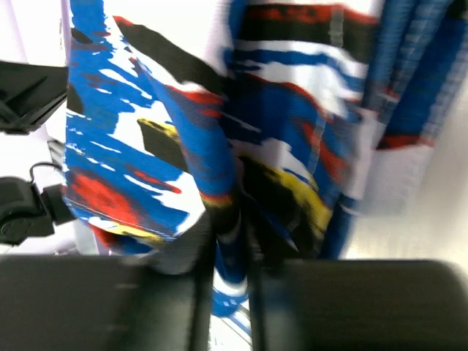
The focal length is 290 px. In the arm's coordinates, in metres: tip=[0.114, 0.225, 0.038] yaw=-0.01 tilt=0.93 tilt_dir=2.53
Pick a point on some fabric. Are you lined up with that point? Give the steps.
Fabric: at (295, 112)
Spot straight below the gripper: (266, 193)
Offset right in the picture ≈ 0.027 m
Offset up in the picture ≈ 0.053 m
Picture right, in the arm's axes = (cos(yaw), sin(yaw)) = (cos(-0.01), sin(-0.01)) = (1.000, -0.010)
Picture up, in the arm's axes = (-sin(yaw), cos(yaw)) = (0.010, 1.000)
Move = offset right · picture right + offset up · picture up = 0.027 · (1.000, -0.010) + 0.053 · (0.010, 1.000) = (0.028, 0.053) m
Goal = tip + move = (0.114, 0.225) + (0.028, 0.053) = (0.142, 0.278) m
Length of the move = √(0.028² + 0.053²) = 0.060 m
Lined up (within 0.02 m)? 0.060 ≥ 0.02, so no
